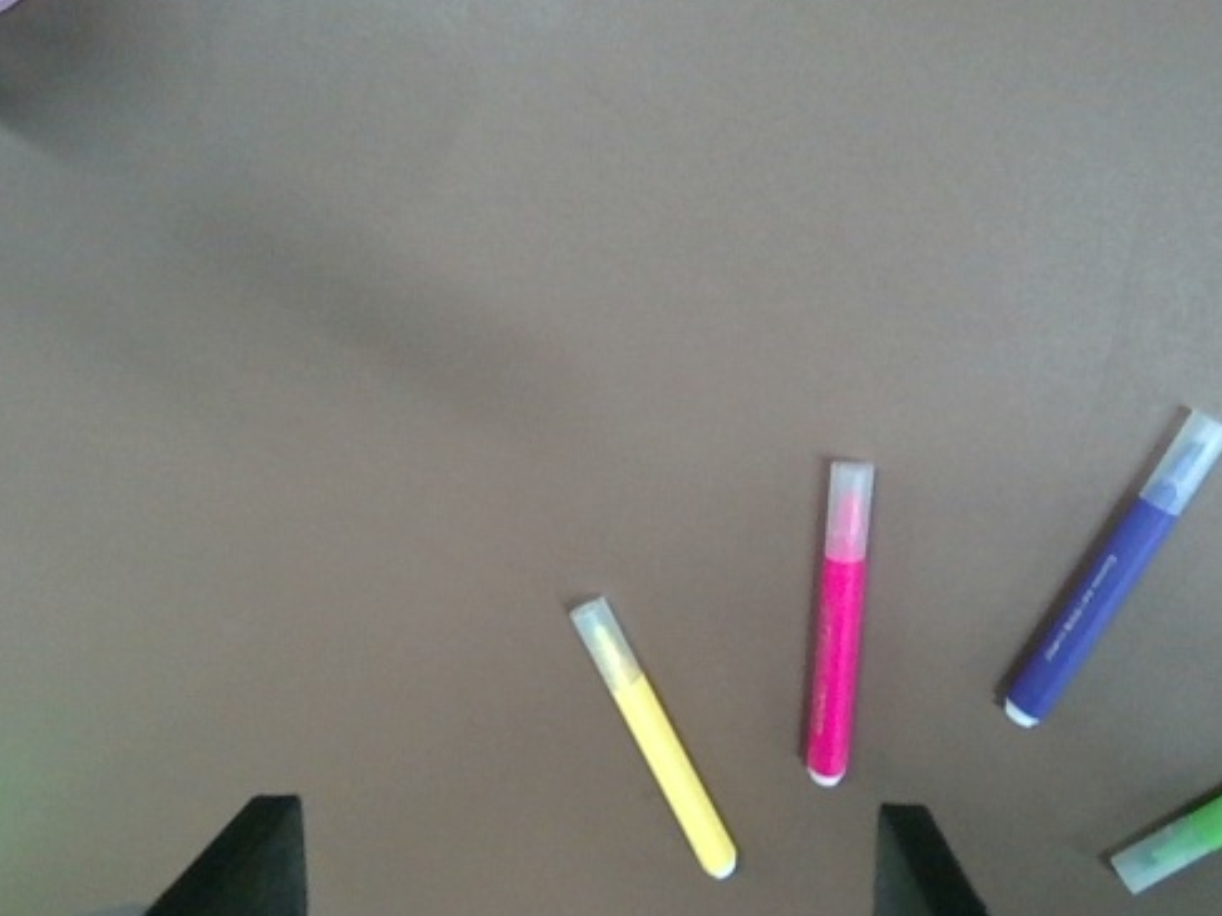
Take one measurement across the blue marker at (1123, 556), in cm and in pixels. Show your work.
True span ≈ 13.1 cm
Endpoints: (1014, 721), (1215, 420)
Span in the image = √((1215 − 1014)² + (721 − 420)²) = 362 px
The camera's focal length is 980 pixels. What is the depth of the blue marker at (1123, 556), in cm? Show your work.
Distance = focal length × true span / span in the image = 980 × 13.1 / 362 = 35.5 cm
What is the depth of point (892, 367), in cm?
34.7
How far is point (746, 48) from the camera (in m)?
0.321
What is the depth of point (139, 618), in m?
0.412
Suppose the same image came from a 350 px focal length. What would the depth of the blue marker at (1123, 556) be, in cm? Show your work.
Distance = focal length × true span / span in the image = 350 × 13.1 / 362 = 12.7 cm
